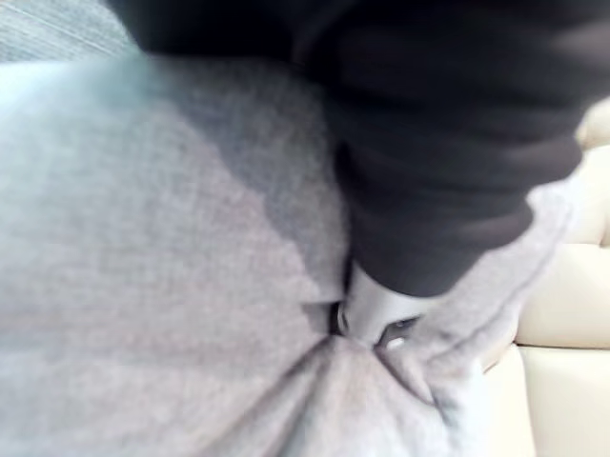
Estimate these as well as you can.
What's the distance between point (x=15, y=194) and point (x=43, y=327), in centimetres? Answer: 3.1
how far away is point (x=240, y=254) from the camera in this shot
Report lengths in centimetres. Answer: 7.7
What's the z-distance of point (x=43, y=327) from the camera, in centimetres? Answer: 6.6
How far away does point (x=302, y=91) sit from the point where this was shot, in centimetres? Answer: 6.5
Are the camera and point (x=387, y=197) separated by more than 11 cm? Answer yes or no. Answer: No.
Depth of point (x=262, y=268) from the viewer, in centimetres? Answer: 7.9
